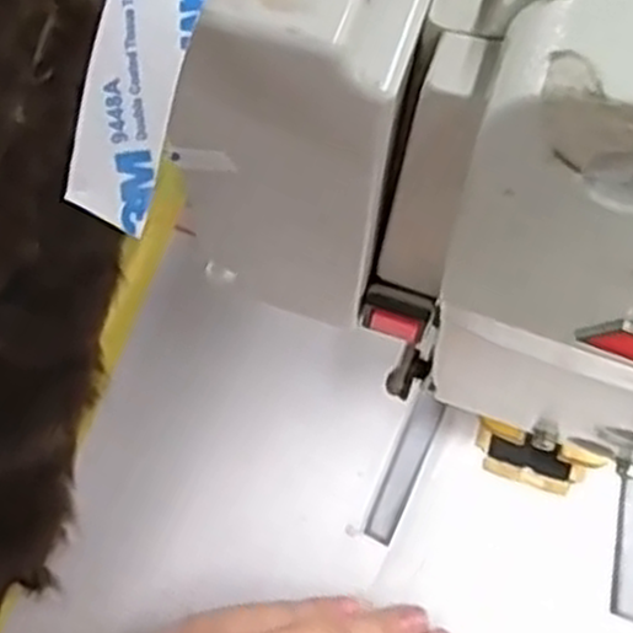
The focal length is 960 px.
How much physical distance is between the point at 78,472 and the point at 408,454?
12.3 cm

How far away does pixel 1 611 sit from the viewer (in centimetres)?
34.6

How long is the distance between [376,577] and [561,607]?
6.5cm

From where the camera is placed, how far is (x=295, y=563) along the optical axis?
0.358 meters

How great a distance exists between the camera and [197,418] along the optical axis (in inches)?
14.68

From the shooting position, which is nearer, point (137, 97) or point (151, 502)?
point (137, 97)

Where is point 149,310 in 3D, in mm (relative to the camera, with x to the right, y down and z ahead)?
(-67, -3, 382)

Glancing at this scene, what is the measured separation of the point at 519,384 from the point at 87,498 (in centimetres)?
16.5

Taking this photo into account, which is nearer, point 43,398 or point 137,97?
point 137,97

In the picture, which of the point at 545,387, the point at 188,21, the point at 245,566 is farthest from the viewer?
the point at 245,566

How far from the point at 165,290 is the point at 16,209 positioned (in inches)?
2.67

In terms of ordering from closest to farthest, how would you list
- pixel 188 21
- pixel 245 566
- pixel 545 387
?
1. pixel 188 21
2. pixel 545 387
3. pixel 245 566

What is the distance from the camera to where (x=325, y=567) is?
0.358 meters

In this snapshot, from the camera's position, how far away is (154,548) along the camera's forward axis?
0.357 meters

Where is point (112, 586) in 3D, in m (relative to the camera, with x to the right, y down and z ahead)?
(-0.073, 0.095, 0.352)

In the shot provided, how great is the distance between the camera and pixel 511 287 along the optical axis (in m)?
0.184

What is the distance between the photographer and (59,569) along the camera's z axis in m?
0.351

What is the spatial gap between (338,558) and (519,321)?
0.629 feet

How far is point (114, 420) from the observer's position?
0.367 metres

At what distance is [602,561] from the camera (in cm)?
36.0

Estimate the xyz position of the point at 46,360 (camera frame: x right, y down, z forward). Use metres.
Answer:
(-0.104, 0.016, 0.367)

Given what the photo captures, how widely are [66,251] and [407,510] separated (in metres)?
0.166
